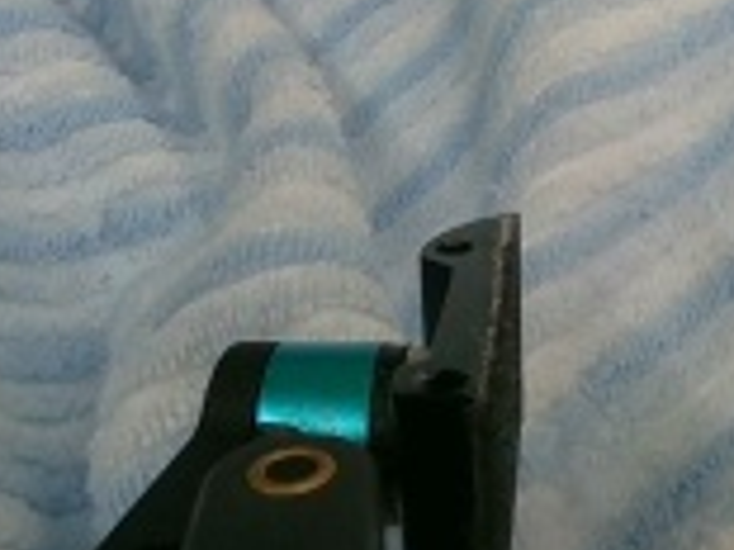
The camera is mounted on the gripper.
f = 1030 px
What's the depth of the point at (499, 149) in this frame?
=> 16.5 cm
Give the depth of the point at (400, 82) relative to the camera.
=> 17.9 cm
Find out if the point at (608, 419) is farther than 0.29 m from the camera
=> Nope
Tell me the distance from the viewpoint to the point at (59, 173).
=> 16.8 cm
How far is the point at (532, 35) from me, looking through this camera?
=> 17.6 cm
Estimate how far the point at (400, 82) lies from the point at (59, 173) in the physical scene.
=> 5.6 cm
